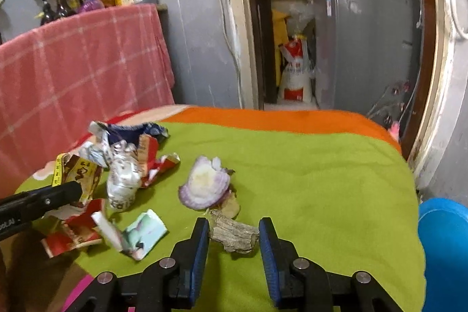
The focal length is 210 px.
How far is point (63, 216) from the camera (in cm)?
13.3
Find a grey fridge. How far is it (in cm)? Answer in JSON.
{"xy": [365, 44], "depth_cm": 68.7}
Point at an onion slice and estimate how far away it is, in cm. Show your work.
Pixel: (204, 188)
Edge pixels: (192, 209), (220, 161)
Apparent size = sqrt((220 - 192)**2 + (209 - 161)**2) = 56 px
Actual size ~ 4.9 cm
Distance = focal length * actual size / apparent size = 210 * 4.9 / 56 = 18.4 cm
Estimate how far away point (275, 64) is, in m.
1.370
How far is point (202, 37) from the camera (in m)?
0.564
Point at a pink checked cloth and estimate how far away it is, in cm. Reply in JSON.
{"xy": [62, 78], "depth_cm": 26.2}
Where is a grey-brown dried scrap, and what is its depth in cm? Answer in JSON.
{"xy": [232, 235], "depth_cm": 11.2}
